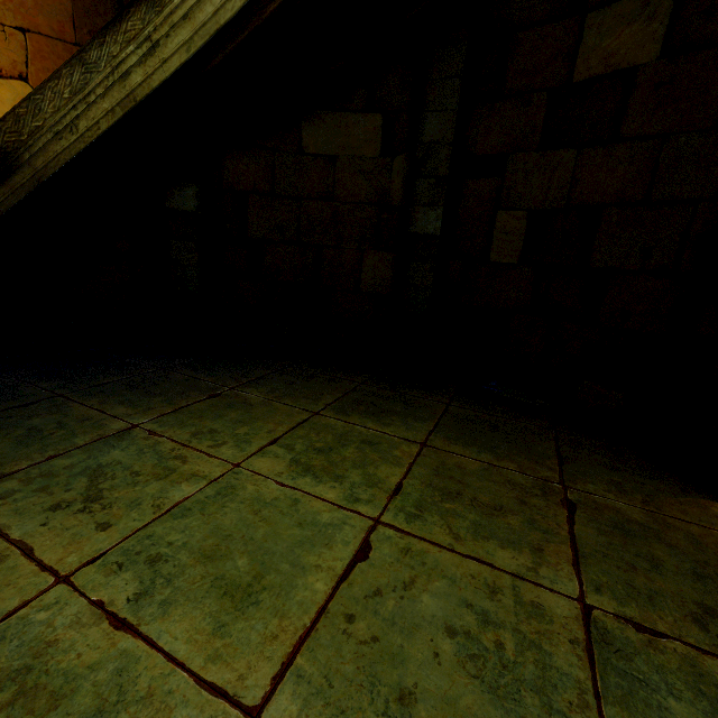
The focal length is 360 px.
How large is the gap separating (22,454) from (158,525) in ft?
4.52

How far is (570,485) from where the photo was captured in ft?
9.20

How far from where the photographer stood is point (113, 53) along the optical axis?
2.33 m

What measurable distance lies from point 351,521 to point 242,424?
1.52 meters

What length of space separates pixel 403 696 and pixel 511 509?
143 cm

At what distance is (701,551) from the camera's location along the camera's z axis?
87.7 inches

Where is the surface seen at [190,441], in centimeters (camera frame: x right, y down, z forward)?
(-137, 67, 292)

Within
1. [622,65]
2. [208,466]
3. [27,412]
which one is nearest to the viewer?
[208,466]

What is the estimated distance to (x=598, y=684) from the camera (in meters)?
1.44

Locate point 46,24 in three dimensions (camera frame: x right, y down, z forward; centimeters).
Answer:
(-337, -362, 388)

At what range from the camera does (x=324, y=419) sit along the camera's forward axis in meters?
3.54

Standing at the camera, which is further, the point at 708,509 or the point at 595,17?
the point at 595,17

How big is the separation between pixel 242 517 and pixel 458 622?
1.28m

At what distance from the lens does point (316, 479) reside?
2.58 m

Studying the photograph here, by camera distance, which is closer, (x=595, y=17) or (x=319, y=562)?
(x=319, y=562)

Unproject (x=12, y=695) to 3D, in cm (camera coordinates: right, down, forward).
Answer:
(-120, 116, 124)

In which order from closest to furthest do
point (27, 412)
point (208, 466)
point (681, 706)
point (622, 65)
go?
1. point (681, 706)
2. point (208, 466)
3. point (27, 412)
4. point (622, 65)

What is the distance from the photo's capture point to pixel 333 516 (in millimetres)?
2230

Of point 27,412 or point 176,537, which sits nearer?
point 176,537

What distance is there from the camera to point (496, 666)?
147cm

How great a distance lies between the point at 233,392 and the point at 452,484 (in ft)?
8.28

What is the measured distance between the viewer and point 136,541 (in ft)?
6.28

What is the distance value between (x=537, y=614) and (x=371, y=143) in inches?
213
